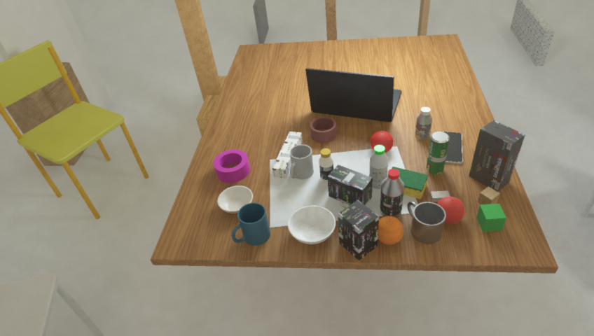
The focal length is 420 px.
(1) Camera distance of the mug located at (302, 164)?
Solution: About 4.3 ft.
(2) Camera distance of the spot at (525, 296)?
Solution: About 6.0 ft.
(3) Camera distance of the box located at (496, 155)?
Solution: About 3.8 ft.
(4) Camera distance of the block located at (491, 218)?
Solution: About 3.6 ft.
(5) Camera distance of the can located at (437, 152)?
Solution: About 4.1 ft.
